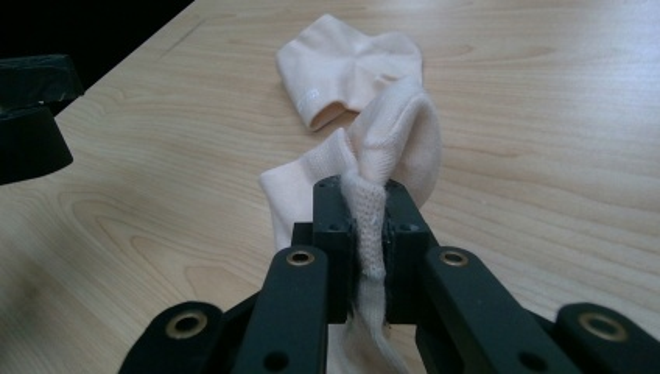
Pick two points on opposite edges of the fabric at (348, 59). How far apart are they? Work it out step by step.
True size ≈ 9.2 cm
Edges: (287, 89), (401, 34)
Size in pixels = √((401 - 287)² + (89 - 34)²) = 127 px
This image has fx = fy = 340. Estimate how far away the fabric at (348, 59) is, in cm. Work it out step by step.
Distance from the camera = focal length · true size / size in pixels = 340 · 9.2 / 127 = 24.6 cm
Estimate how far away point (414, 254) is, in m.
0.08
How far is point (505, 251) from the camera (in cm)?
15.0
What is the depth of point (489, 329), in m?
0.05
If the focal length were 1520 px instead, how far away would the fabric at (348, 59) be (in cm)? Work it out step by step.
Distance from the camera = focal length · true size / size in pixels = 1520 · 9.2 / 127 = 110.1 cm
